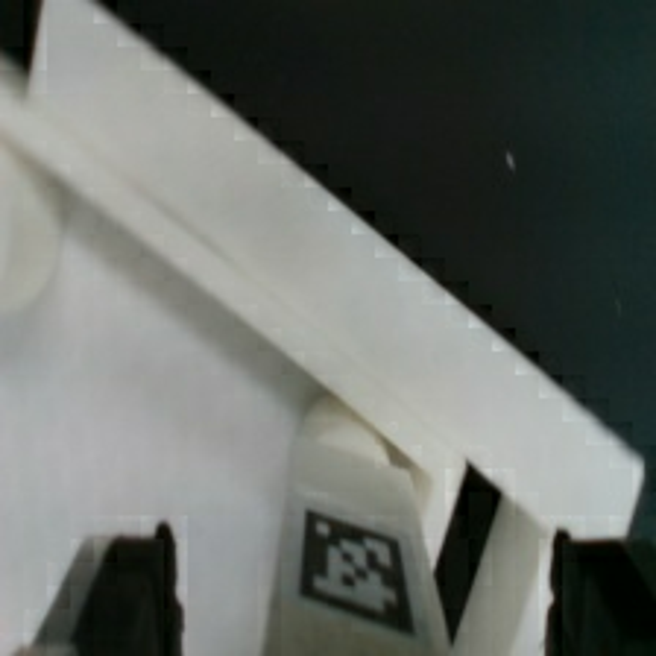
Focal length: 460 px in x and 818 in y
Is pixel x=613, y=185 in excess of 20 centimetres from the lens? Answer yes or no.
no
What distance is pixel x=543, y=613 from the camera at? Roughly is fine. Spell it out.
thirteen centimetres
Tell me how far it is between pixel x=610, y=118 and pixel x=48, y=253. Roughly is fine. Spell it out.
seventeen centimetres
Say whether pixel x=610, y=118 is located less than 30 centimetres from the camera that shot this. Answer yes or no.
yes
